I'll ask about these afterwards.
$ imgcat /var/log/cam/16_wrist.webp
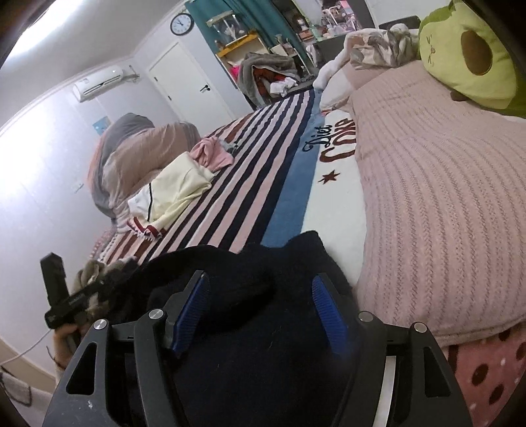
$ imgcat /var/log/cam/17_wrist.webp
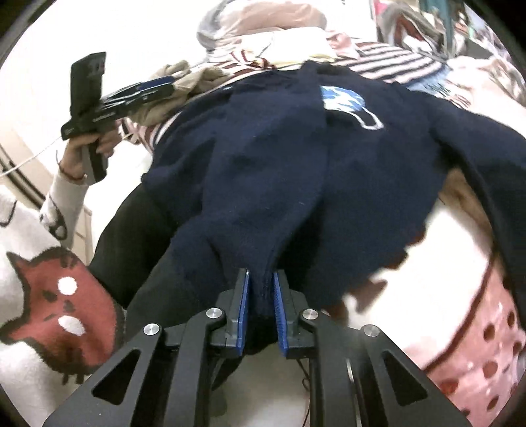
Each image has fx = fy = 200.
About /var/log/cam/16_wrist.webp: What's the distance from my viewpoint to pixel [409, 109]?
0.234 m.
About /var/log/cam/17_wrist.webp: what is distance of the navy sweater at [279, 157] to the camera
0.198 m.
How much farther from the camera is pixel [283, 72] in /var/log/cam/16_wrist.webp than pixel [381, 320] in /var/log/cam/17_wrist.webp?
1.396 m.
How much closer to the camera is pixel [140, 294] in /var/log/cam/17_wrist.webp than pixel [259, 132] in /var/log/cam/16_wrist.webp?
0.604 m.
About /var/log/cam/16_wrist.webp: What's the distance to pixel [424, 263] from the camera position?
0.099 m.
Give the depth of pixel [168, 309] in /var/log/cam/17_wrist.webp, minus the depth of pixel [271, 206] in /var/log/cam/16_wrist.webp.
-0.218 m.
